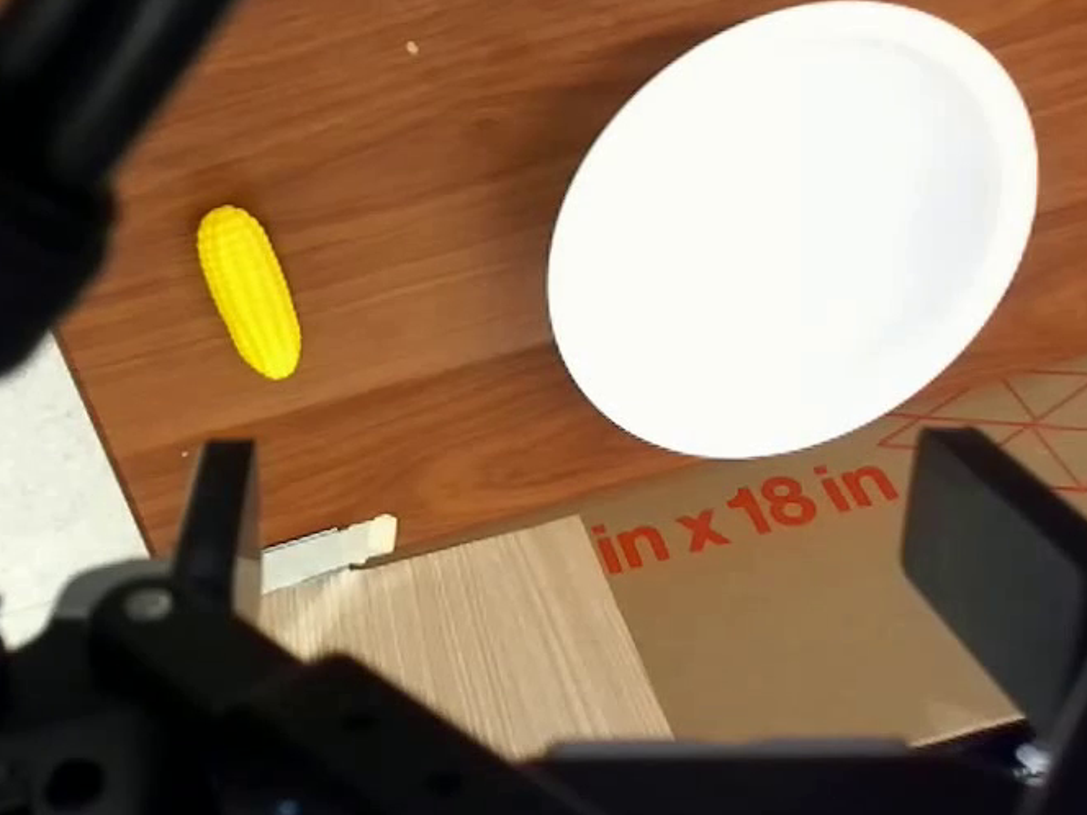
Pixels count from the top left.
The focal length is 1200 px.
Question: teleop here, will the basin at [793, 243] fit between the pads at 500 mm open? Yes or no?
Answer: Yes

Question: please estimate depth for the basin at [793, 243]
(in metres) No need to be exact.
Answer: 0.58 m

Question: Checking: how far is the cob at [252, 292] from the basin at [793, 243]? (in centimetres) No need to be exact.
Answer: 26 cm

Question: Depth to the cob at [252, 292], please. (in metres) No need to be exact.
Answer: 0.52 m

